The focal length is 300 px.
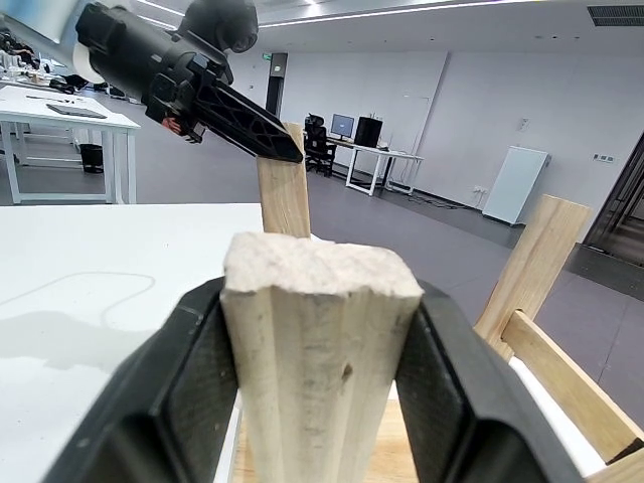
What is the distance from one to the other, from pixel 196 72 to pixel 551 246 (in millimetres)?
291

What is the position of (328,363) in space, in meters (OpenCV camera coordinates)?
(0.002, 0.026, 0.076)

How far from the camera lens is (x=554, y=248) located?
0.241 meters

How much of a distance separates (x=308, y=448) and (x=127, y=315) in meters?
0.342

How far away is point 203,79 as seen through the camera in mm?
205

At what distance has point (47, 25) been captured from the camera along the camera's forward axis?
0.195m

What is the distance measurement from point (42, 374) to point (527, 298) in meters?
0.423

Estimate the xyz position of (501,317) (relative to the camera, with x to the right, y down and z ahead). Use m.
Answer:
(0.155, 0.051, 0.263)

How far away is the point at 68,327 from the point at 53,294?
0.071 metres

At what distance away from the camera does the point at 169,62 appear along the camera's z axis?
0.201 meters

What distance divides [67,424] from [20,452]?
3.2cm

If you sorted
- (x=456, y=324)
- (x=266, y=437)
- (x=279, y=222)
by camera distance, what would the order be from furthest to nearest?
(x=279, y=222) > (x=266, y=437) > (x=456, y=324)

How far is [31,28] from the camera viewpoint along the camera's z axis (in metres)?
0.195

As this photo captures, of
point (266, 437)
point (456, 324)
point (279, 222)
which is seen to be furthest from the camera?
point (279, 222)

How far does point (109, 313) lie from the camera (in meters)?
0.352

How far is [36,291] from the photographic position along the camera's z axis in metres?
0.360

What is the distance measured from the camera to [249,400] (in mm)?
83

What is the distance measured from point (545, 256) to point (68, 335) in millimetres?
450

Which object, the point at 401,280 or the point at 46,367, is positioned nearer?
the point at 401,280

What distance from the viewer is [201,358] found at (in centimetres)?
6.0

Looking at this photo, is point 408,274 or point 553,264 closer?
point 408,274

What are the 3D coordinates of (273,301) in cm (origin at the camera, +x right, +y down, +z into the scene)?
(-1.1, 1.0, 6.7)

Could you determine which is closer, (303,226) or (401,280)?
(401,280)
